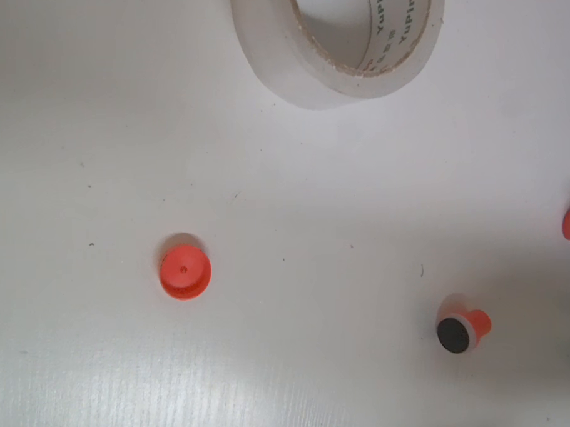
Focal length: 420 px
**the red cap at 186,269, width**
around 2.6 centimetres

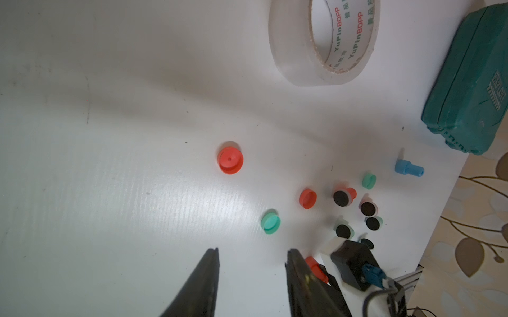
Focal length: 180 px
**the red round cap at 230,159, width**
around 2.6 centimetres

